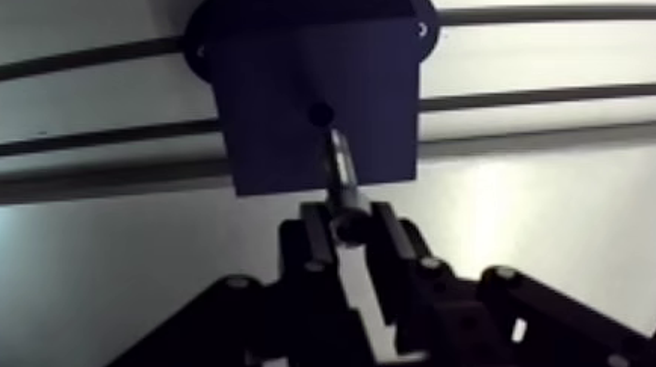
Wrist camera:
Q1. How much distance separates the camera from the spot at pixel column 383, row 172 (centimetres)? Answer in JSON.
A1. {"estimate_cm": 23.3}

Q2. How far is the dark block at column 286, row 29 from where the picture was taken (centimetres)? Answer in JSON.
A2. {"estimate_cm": 19.0}

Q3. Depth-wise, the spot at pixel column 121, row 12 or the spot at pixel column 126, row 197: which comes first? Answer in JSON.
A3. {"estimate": "spot at pixel column 121, row 12"}

